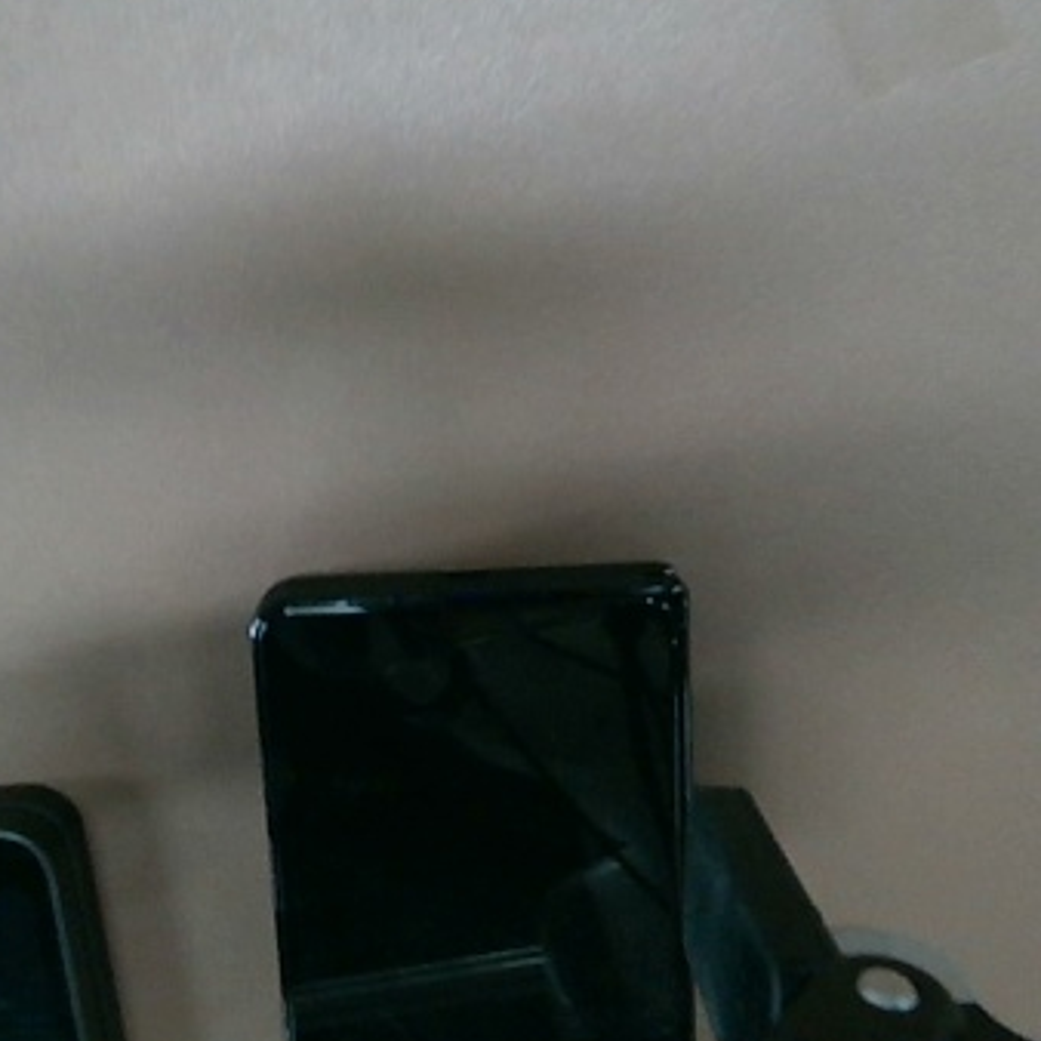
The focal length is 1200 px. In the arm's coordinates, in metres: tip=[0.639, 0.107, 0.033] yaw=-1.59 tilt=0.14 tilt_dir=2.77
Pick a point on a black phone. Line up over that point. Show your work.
Black phone: at (472, 823)
Going straight down, the gripper lands at: (351, 742)
Error right in the picture ≈ 0.018 m
Error up in the picture ≈ -0.013 m
Picture right, in the arm's axes = (cos(yaw), sin(yaw)) = (cos(-1.59), sin(-1.59)) = (-0.019, -1.000)
Picture up, in the arm's axes = (-sin(yaw), cos(yaw)) = (1.000, -0.019)
Move = error right × picture right + error up × picture up = 0.018 × (-0.019, -1.000) + (-0.013) × (1.000, -0.019) = (-0.013, -0.018) m
New position = tip + move = (0.639, 0.107) + (-0.013, -0.018) = (0.626, 0.089) m
Distance to move = √((-0.013)² + (-0.018)²) = 0.022 m
Lined up already (within 0.02 m)? 0.022 ≥ 0.02, so no
